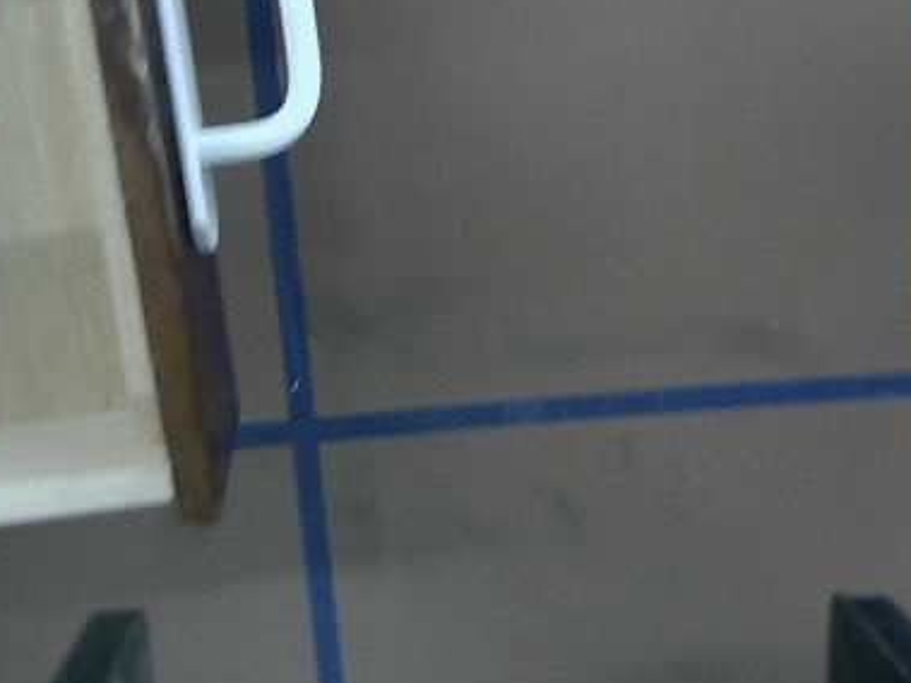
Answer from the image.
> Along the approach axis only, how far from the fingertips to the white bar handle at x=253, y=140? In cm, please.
Roughly 9.8 centimeters ahead of the tips.
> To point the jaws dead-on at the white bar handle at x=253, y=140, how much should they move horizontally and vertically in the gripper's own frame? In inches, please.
Go 1.8 inches to the left and 2.7 inches up.
